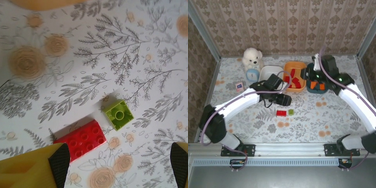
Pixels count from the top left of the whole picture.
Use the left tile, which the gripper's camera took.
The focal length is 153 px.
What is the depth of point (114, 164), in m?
0.234
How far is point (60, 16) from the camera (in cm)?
19.9
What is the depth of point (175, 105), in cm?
26.8
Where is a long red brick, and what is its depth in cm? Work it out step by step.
Position in the image: (81, 140)
Endpoints: (74, 130), (86, 152)
Apparent size = √((86 − 74)² + (152 − 130)²) = 25 px
Real size ≈ 3.3 cm
Distance from the camera = focal length × real size / apparent size = 153 × 3.3 / 25 = 20.2 cm
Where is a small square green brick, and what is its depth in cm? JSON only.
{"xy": [119, 114], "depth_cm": 21.6}
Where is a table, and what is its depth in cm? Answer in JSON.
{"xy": [166, 59], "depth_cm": 25.8}
